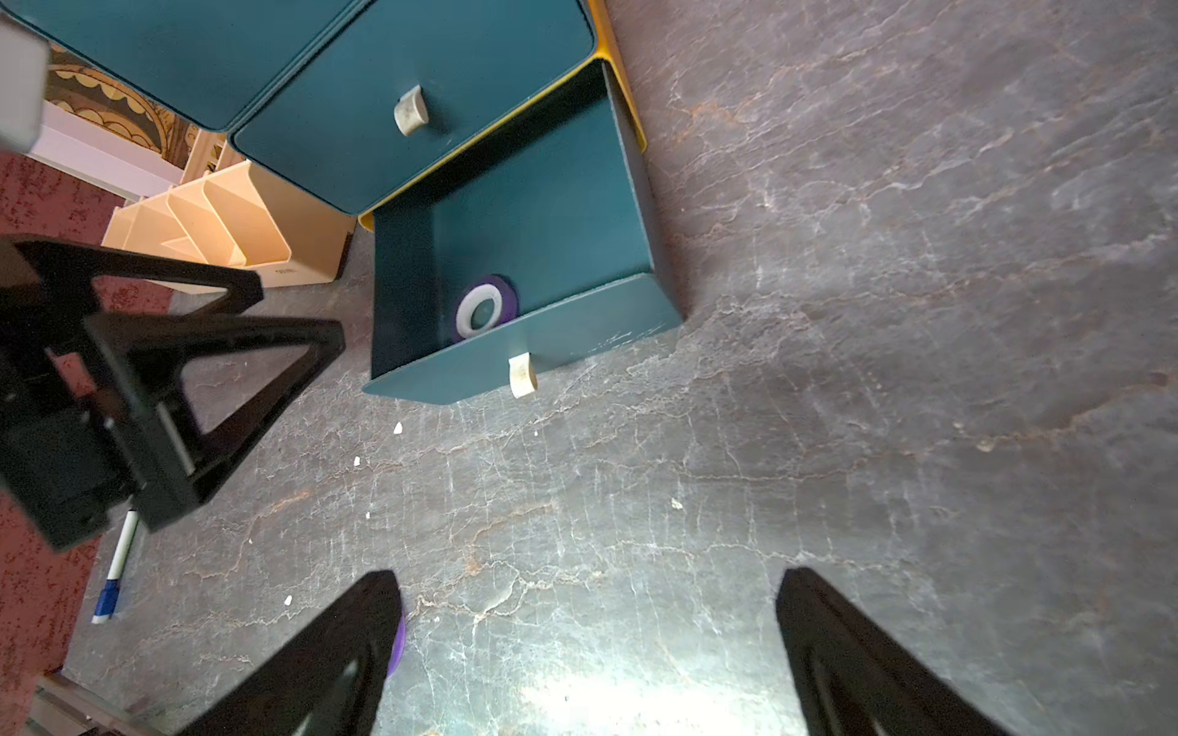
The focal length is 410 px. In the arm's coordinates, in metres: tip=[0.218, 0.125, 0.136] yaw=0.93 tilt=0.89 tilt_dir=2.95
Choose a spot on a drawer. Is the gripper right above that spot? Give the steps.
Drawer: pixel (537, 210)
Spot straight below the gripper: (704, 548)
Gap right in the image ≈ -0.100 m
Gap up in the image ≈ 0.207 m
Image right, in the arm's axes = (cos(yaw), sin(yaw)) = (cos(0.93), sin(0.93)) = (0.598, 0.802)
Image up, in the arm's axes = (-sin(yaw), cos(yaw)) = (-0.802, 0.598)
Move = gap right * image right + gap up * image up = -0.100 * (0.598, 0.802) + 0.207 * (-0.802, 0.598) = (-0.226, 0.044) m
New position = tip + move = (0.218, 0.125) + (-0.226, 0.044) = (-0.008, 0.169) m
Distance to move = sqrt((-0.226)^2 + 0.044^2) = 0.230 m
Lined up (within 0.02 m)? 0.230 >= 0.02, so no
